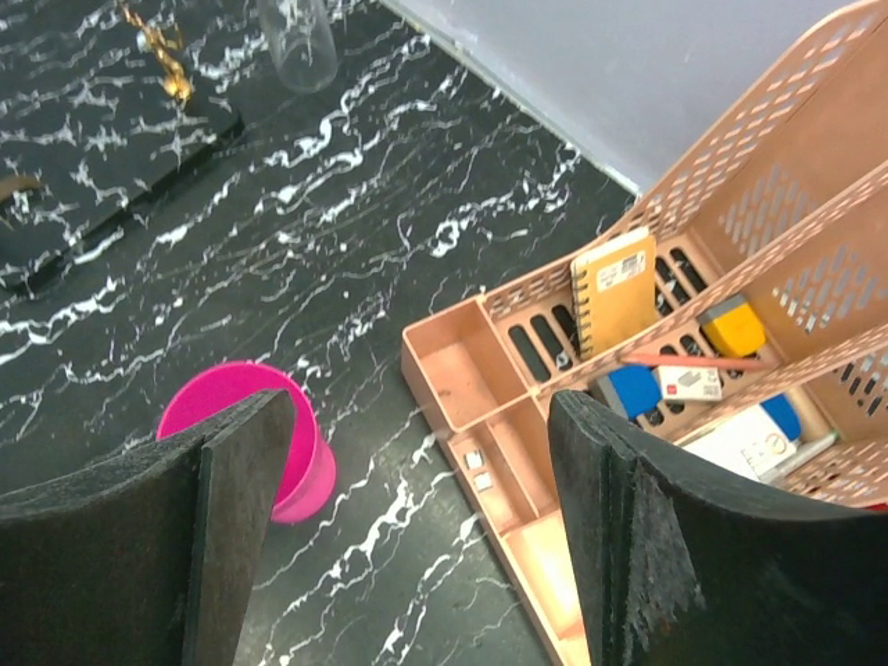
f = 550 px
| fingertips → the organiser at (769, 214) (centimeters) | 42.4 |
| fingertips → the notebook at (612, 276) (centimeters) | 33.7 |
